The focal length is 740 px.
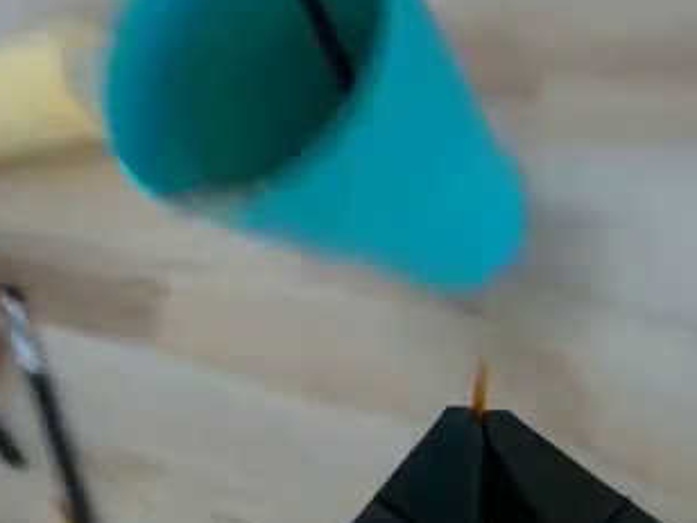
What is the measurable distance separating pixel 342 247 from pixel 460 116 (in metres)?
0.04

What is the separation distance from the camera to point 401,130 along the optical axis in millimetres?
154

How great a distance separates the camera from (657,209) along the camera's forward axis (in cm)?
23.8

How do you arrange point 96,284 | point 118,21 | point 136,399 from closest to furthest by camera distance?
point 118,21, point 136,399, point 96,284

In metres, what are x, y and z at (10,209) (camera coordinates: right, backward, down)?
(-0.171, -0.390, -0.026)

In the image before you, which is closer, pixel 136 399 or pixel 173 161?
pixel 173 161

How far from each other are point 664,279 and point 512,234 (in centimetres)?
5.2

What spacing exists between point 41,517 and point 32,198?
0.16 metres

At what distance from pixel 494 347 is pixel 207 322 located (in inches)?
4.99

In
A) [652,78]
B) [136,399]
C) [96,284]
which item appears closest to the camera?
[652,78]

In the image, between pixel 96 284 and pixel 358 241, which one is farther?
pixel 96 284

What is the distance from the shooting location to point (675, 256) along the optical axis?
0.23 m

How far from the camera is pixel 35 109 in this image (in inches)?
13.26

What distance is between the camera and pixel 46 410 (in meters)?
0.34

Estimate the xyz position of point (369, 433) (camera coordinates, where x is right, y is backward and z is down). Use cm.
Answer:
(0.8, -26.8, 6.3)

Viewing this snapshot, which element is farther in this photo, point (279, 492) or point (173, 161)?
point (279, 492)

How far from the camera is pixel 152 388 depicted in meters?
0.32

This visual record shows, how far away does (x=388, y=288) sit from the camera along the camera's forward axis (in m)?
0.28

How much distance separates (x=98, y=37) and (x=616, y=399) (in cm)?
26.7

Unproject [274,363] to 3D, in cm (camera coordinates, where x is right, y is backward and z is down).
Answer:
(-2.9, -29.4, 4.1)

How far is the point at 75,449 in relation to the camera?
13.16 inches

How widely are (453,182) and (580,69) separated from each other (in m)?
0.11

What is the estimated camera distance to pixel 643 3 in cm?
25.7
